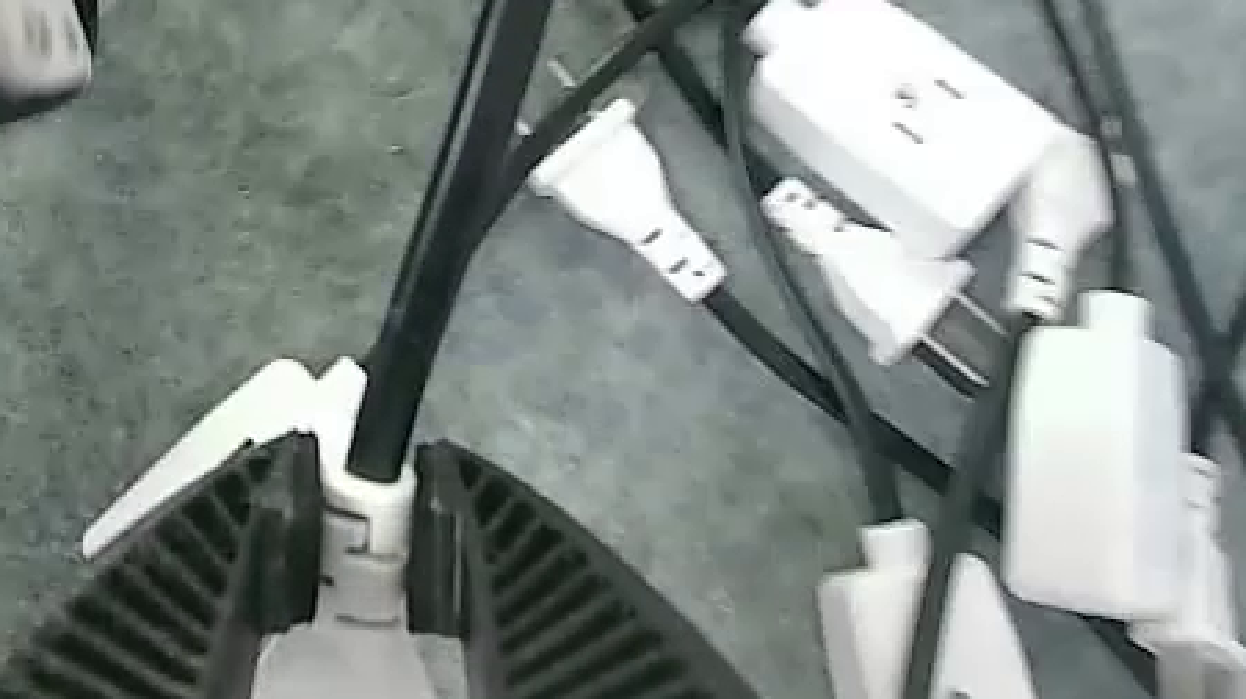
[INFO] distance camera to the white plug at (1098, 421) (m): 0.222
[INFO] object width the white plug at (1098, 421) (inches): 1.2
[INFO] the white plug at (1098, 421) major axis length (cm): 5.8
